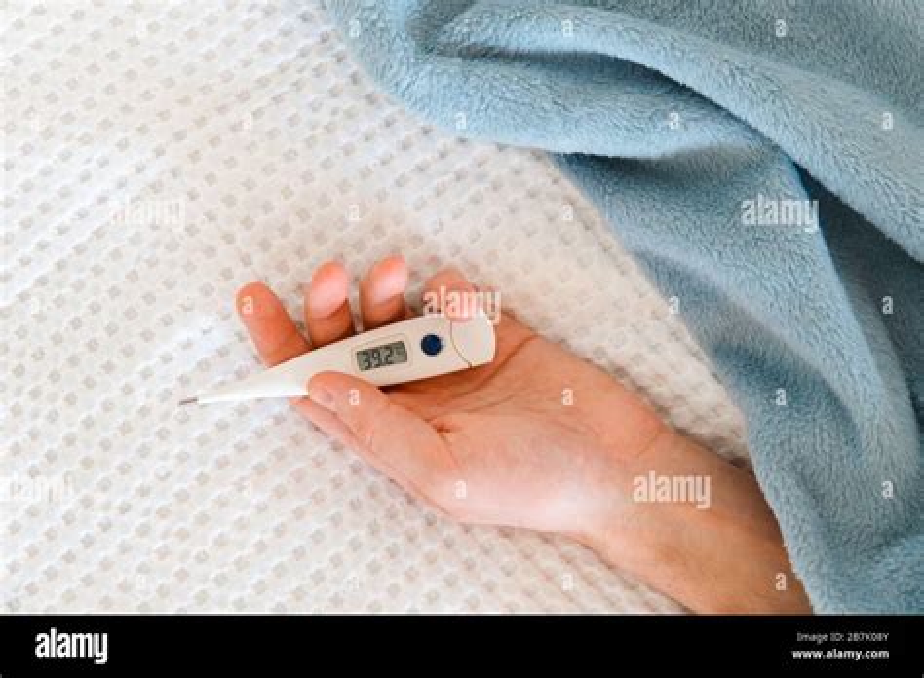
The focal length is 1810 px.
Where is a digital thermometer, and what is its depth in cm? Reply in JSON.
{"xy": [373, 357], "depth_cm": 70.6}
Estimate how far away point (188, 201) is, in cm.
72.5
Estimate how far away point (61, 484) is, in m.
0.707
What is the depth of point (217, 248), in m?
0.722
